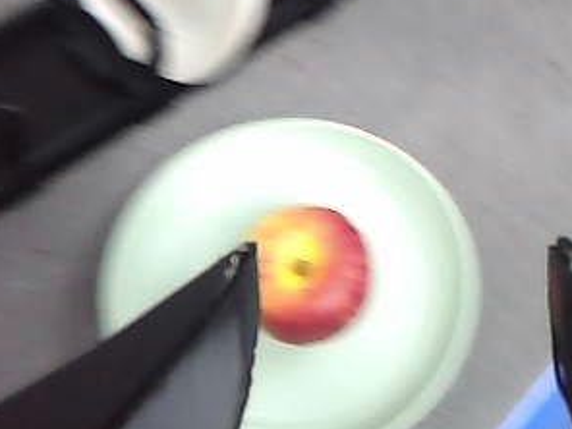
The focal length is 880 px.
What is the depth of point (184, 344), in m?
0.098
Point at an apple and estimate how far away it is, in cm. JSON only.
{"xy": [310, 252], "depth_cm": 45.0}
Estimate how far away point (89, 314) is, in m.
0.488
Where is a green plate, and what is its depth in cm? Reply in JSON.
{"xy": [333, 400], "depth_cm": 46.8}
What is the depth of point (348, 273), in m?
0.451
